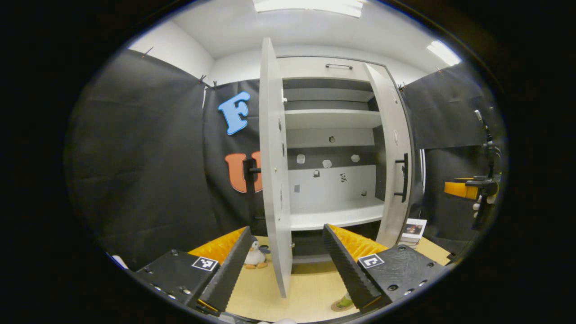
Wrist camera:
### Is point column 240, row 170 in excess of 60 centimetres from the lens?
Yes

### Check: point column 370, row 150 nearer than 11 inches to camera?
No

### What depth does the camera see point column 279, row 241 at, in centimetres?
~21.6 centimetres

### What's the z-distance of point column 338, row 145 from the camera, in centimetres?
~67.1 centimetres

